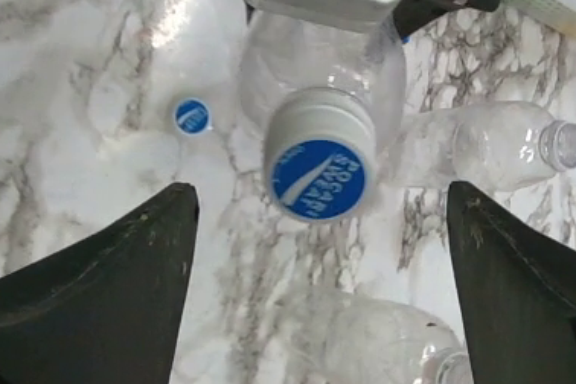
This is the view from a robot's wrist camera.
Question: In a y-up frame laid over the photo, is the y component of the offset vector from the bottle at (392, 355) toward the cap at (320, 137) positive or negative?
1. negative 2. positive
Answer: 2. positive

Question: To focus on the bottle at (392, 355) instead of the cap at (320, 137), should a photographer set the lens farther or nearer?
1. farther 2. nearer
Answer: 1. farther

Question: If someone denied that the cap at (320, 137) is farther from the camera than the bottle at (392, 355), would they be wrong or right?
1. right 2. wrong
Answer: 1. right

